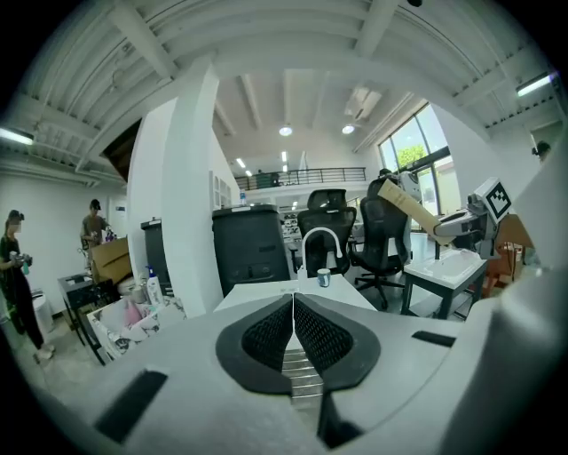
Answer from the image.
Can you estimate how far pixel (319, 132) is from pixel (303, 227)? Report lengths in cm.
643.7
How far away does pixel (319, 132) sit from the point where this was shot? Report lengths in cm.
547.3
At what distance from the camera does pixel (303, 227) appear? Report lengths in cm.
105.6
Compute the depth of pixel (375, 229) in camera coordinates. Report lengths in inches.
40.5
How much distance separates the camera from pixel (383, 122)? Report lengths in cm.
360.8
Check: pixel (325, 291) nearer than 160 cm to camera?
yes
